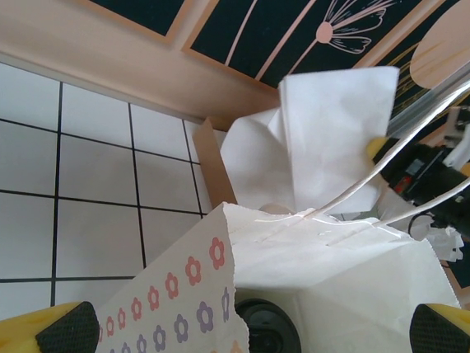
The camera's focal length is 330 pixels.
- gripper translation to the takeout coffee at pixel (268,345) (inches; positive means right and up and forward): 0.6, -7.3, 5.6
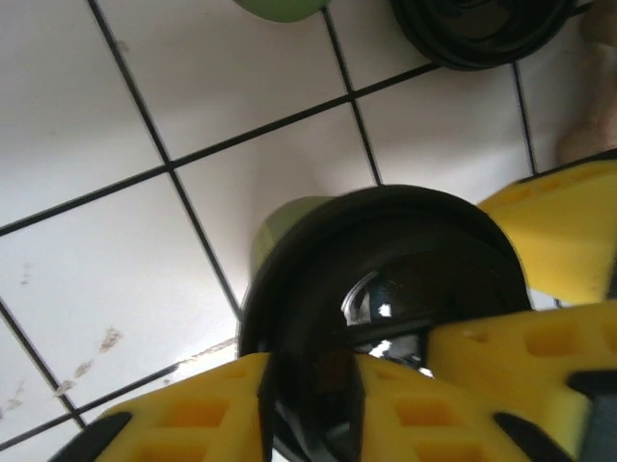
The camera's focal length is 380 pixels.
- gripper translation to the black lid at pixel (386,279) (inches; positive means right and up and forward): 0.7, 0.8, 0.4
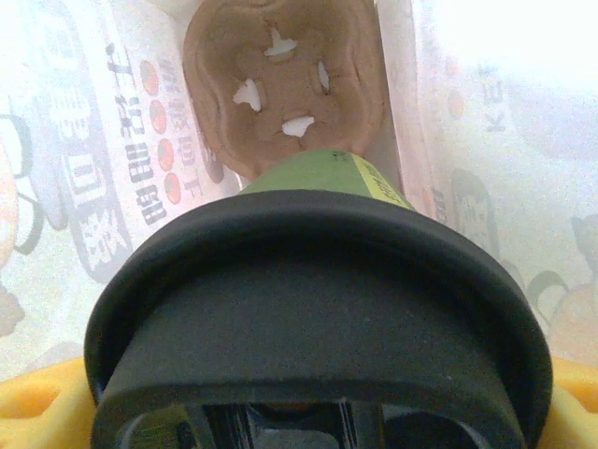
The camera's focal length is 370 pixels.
- gripper translation to the takeout coffee at pixel (318,309) (inches; use signs: + is right and up and forward): 0.0, 1.6, -1.1
